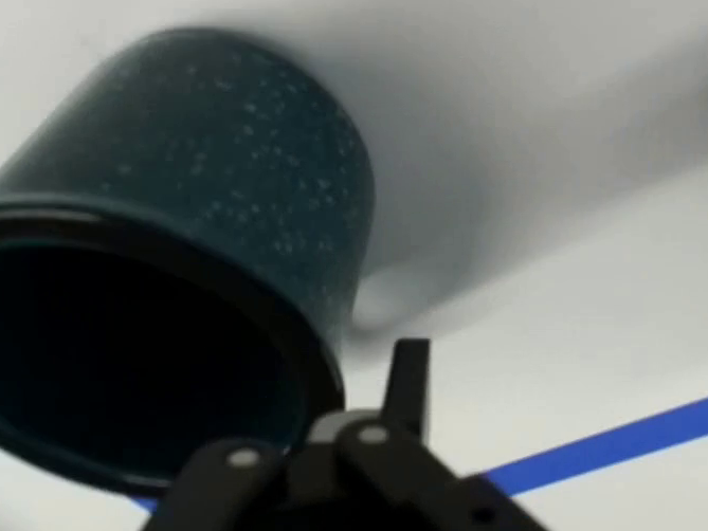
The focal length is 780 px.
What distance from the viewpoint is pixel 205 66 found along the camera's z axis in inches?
8.23

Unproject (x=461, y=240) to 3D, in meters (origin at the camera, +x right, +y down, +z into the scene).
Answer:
(0.036, -0.008, 0.258)

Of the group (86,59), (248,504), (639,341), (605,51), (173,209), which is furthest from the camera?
(639,341)

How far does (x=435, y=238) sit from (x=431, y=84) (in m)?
0.056

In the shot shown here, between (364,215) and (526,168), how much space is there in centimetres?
5.4

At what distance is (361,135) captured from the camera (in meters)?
0.239

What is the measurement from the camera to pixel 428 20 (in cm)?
21.2

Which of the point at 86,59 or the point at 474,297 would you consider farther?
the point at 474,297

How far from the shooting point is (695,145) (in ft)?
0.724

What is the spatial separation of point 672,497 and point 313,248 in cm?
23.8

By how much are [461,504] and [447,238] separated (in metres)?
0.170

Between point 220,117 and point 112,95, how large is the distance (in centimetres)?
2.8

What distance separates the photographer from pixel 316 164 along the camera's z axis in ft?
0.663

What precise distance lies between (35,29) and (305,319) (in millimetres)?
135

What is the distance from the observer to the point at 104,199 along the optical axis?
0.524 feet

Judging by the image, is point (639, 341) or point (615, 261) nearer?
point (615, 261)

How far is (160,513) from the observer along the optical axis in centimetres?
10.4

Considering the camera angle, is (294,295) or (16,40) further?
(16,40)

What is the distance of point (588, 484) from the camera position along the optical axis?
0.333 metres

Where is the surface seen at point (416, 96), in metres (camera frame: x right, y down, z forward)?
(0.019, -0.049, 0.227)

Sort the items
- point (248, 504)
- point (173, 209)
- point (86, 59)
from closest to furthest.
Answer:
1. point (248, 504)
2. point (173, 209)
3. point (86, 59)

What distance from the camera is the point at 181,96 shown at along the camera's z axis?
0.642ft

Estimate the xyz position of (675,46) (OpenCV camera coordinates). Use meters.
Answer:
(0.087, -0.060, 0.203)
